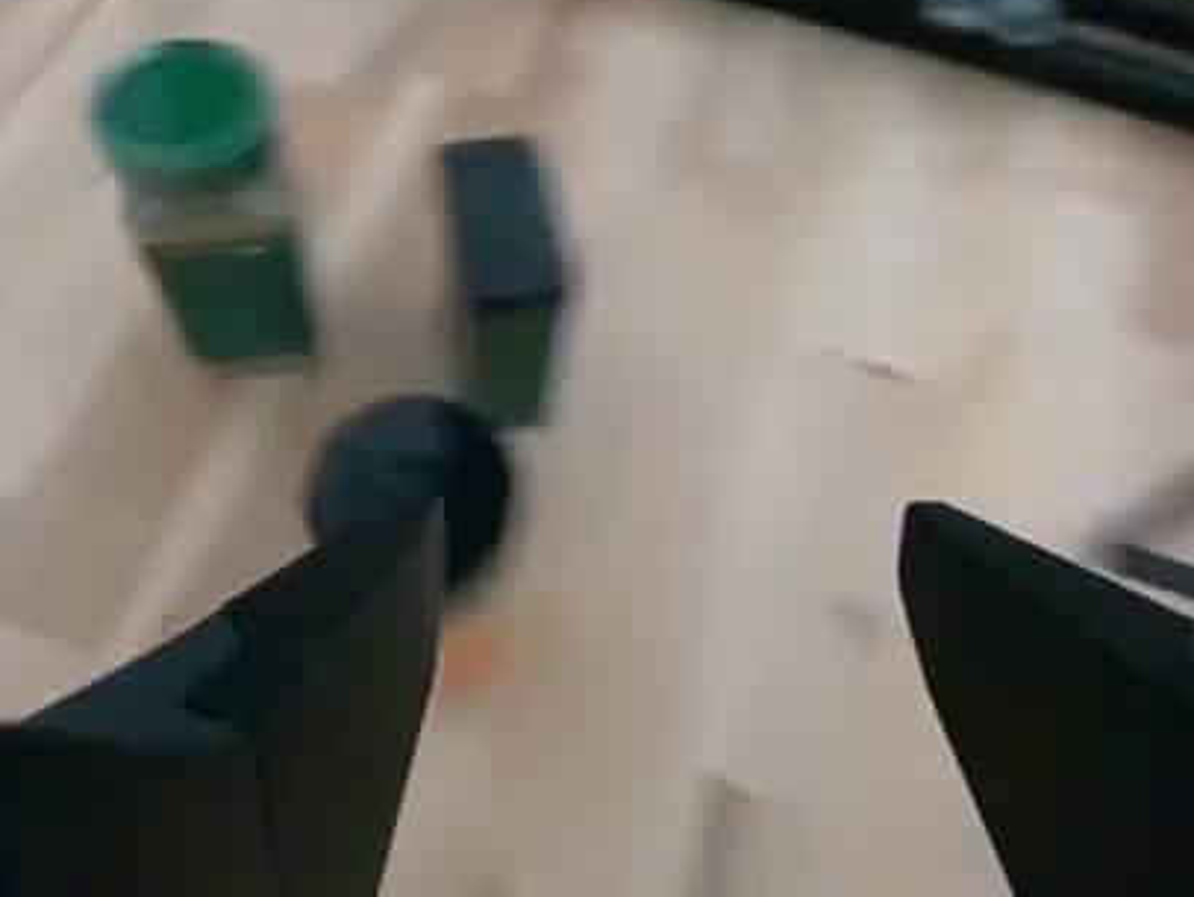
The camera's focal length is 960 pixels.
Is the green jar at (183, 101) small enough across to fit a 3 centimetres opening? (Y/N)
N
